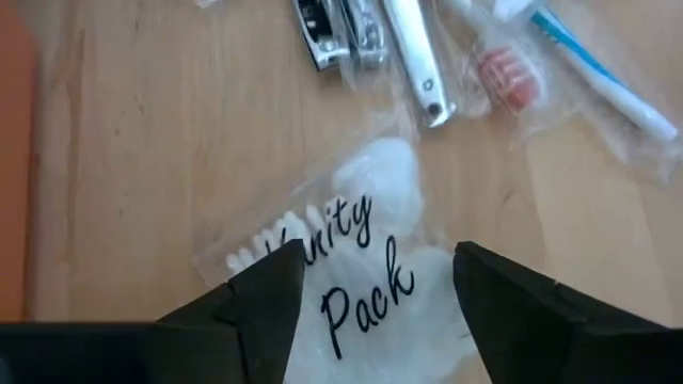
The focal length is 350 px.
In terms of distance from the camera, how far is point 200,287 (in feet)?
0.43

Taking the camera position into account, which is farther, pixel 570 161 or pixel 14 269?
pixel 570 161

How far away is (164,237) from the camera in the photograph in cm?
13.5

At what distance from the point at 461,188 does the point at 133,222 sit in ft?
0.44

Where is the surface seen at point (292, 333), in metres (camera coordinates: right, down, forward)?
(-0.013, 0.037, 0.092)

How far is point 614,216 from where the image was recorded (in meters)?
0.14

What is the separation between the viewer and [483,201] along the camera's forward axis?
14.3 centimetres

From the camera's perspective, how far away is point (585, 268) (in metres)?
0.14

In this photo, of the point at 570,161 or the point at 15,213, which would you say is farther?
the point at 570,161

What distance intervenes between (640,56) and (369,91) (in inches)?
5.12

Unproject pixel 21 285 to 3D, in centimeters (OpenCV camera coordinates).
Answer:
(-11.5, 3.3, 12.3)

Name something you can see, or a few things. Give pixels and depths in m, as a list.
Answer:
- wrapped toothbrush (588, 75): 0.149 m

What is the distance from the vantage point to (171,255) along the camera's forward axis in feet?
0.44

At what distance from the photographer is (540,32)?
15.3 cm

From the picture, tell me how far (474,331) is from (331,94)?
10.6 centimetres

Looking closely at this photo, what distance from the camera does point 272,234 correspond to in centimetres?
13.7

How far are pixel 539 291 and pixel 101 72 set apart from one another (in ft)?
0.58
